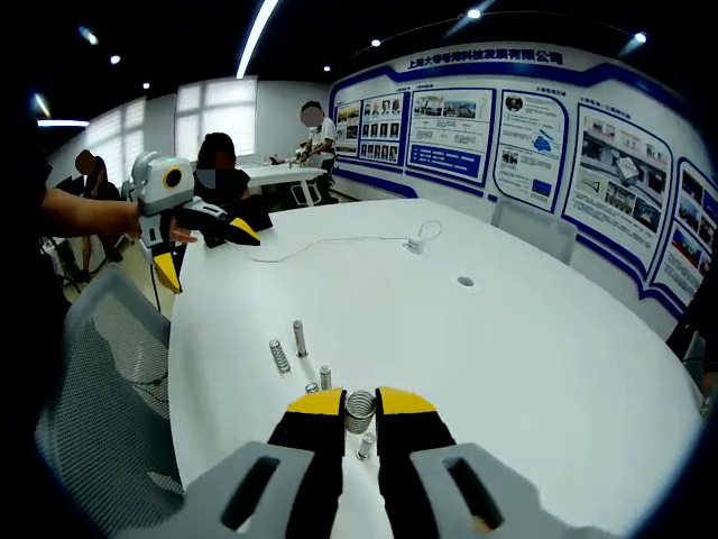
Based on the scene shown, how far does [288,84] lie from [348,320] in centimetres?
493.4

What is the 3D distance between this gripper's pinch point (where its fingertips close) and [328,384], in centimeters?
12.8

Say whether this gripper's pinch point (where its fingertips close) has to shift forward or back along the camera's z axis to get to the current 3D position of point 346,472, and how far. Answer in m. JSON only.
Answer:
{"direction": "forward", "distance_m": 0.050}

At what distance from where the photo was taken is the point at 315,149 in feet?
7.871

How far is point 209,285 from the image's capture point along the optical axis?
0.423 meters

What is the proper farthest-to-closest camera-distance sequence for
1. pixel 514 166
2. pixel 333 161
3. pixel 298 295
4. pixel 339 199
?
pixel 339 199, pixel 333 161, pixel 514 166, pixel 298 295

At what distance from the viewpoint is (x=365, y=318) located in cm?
38.4

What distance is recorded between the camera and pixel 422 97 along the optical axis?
7.104ft

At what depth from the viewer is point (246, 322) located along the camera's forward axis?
13.70 inches

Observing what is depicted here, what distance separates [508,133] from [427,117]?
105.2cm

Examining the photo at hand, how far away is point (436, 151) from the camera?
7.608ft

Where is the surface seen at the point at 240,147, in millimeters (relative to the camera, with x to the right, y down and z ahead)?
(-2262, -2394, 3450)

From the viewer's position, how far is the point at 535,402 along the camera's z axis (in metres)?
0.234

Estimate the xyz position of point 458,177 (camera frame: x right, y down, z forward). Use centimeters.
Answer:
(100.9, -105.8, 221.1)

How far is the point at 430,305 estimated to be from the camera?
1.383 feet

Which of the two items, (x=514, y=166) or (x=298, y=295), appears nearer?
(x=298, y=295)

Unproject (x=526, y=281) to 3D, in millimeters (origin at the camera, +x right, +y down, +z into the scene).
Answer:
(446, 10, 534)

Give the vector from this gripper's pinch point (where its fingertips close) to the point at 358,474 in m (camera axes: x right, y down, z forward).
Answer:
(-0.009, 0.133, 0.048)

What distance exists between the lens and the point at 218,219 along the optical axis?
0.247 m

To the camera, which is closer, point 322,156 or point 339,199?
point 322,156

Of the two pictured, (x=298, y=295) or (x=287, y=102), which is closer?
(x=298, y=295)

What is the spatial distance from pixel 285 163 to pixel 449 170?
2325mm

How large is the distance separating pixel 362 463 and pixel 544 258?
35.26 inches

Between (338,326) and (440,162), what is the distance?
256.6cm

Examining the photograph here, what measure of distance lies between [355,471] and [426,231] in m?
0.725

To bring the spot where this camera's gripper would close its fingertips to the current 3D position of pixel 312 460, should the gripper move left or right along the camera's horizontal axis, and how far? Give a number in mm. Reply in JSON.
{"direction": "left", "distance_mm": 18}

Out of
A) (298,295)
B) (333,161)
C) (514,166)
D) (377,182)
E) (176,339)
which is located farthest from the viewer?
(377,182)
